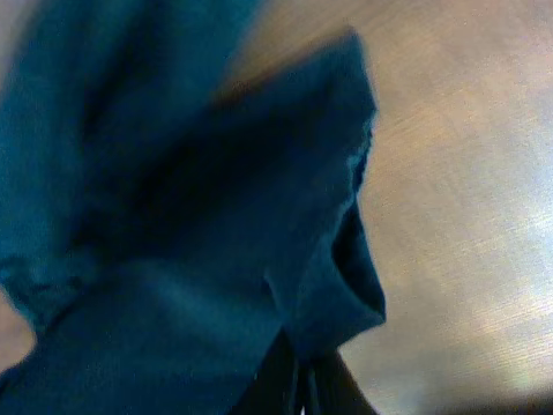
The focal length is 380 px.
the spot at (157, 66) camera depth	12 inches
the spot at (451, 361) camera depth	12 inches
the spot at (404, 395) camera depth	12 inches
the spot at (428, 134) camera depth	11 inches
the spot at (432, 17) camera depth	10 inches
the spot at (529, 282) camera depth	10 inches
